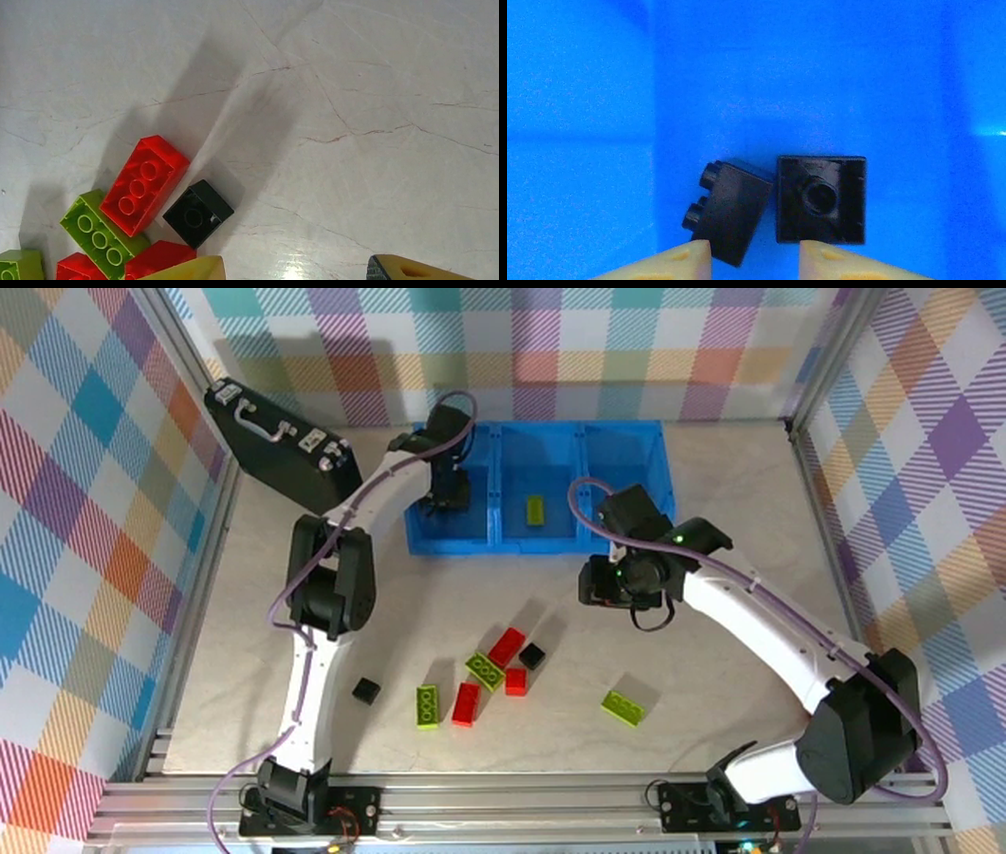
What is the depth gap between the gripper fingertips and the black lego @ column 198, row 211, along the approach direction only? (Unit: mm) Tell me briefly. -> 125 mm or so.
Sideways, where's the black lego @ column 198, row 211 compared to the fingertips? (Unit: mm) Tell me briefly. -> For the black lego @ column 198, row 211: 61 mm left.
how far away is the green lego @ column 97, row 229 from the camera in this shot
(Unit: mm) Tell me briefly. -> About 266 mm from the camera.
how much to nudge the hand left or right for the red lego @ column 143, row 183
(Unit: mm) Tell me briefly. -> 100 mm left, roughly.
